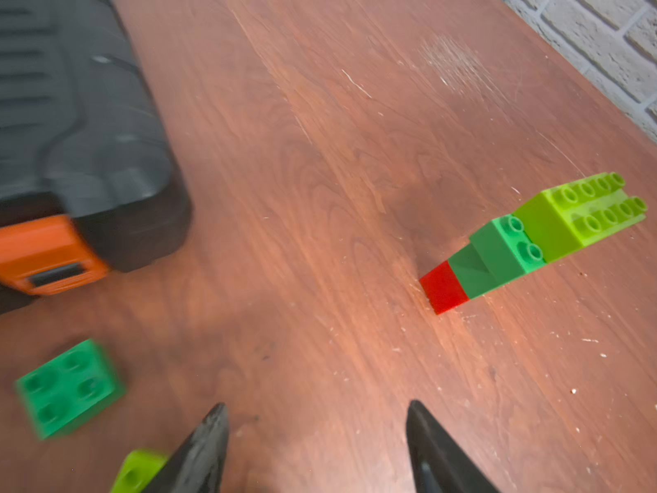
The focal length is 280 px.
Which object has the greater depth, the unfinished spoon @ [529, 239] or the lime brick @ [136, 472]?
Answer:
the unfinished spoon
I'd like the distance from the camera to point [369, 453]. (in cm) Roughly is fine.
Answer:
approximately 17 centimeters
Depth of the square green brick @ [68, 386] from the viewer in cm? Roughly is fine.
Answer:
approximately 14 centimeters
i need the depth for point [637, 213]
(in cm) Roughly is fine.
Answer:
approximately 15 centimeters
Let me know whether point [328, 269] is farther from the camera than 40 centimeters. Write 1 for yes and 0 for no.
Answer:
0
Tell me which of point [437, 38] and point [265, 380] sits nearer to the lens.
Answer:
point [265, 380]
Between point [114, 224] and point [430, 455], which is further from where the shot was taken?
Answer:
point [114, 224]
